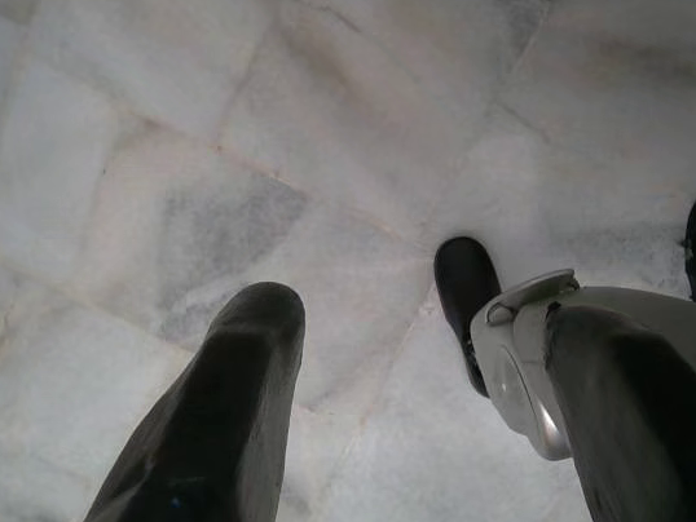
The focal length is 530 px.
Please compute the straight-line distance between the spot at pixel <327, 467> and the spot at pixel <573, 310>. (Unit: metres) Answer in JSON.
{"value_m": 0.641}
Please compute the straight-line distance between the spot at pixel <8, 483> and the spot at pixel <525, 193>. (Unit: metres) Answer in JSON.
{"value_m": 0.787}
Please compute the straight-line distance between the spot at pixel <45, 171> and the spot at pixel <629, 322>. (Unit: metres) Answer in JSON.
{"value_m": 0.763}
